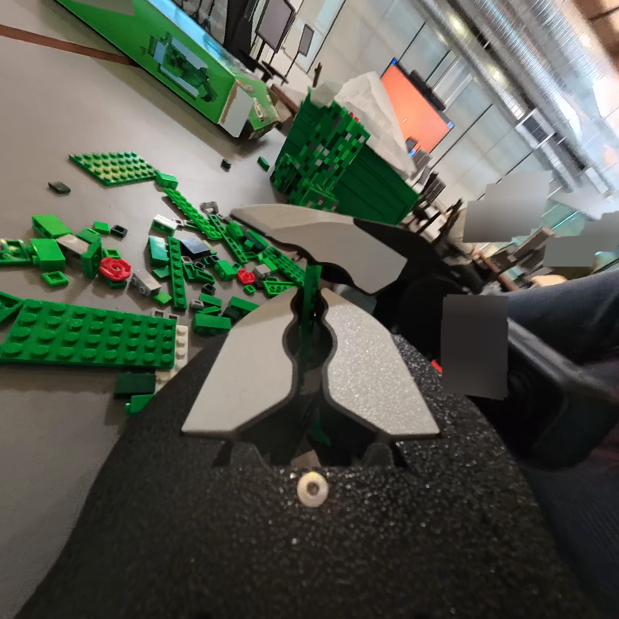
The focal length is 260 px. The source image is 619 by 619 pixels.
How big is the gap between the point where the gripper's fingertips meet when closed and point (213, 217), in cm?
17.3

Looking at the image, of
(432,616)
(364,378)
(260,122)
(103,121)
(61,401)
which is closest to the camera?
(432,616)

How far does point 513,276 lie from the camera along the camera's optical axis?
2.688 metres

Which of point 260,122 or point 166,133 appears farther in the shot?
point 260,122

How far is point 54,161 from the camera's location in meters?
0.190

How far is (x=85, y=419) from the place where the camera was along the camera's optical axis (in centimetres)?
11.2

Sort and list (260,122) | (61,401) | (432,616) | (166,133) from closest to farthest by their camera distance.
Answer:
(432,616)
(61,401)
(166,133)
(260,122)

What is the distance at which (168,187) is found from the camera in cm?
25.2

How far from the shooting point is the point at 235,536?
0.044m

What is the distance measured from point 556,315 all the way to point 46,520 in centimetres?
41.6

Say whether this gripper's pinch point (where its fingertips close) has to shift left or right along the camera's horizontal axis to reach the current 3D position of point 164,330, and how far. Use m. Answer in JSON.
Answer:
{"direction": "left", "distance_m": 0.085}

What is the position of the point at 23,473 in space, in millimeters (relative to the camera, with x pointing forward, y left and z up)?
(93, 102, -59)

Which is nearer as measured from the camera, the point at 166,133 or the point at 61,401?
the point at 61,401

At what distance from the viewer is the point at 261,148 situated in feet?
1.702

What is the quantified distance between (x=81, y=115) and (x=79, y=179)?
0.344ft

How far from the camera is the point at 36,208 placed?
159 millimetres

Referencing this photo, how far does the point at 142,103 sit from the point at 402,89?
6230 millimetres

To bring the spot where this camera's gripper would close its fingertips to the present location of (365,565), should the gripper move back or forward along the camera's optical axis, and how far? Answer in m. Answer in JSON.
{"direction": "back", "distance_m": 0.103}

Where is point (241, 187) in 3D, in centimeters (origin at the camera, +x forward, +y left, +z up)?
(35.3, 9.3, 16.6)

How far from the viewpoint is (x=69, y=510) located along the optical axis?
0.309 ft

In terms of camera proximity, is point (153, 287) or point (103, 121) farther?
point (103, 121)

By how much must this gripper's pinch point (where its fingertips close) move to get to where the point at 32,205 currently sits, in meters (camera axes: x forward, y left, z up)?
(0.014, 0.169, 0.054)

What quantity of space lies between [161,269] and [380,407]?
6.96 inches

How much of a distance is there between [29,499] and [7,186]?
0.576ft

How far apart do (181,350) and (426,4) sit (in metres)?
7.366

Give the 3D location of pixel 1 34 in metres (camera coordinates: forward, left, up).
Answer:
(0.244, 0.289, 0.258)

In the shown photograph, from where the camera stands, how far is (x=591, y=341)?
26.0 centimetres
